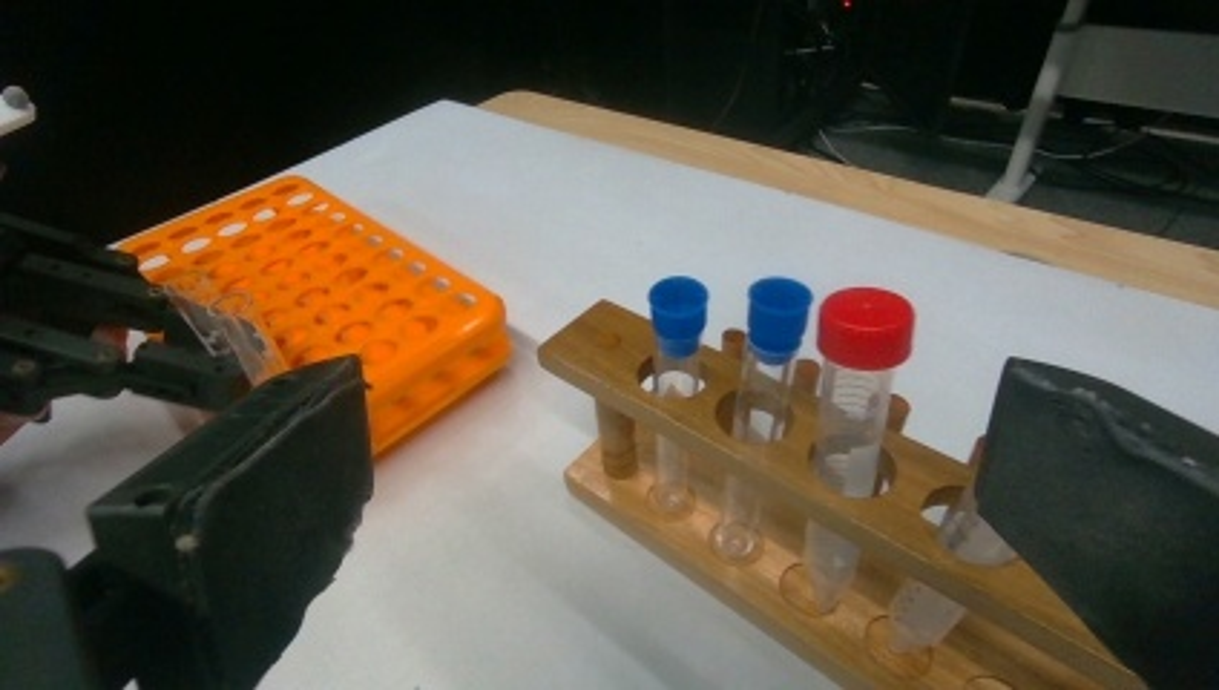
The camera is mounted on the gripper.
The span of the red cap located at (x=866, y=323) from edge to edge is 0.019 m.
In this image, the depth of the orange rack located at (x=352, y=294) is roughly 0.315 m.
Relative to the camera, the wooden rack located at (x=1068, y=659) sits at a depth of 0.134 m.
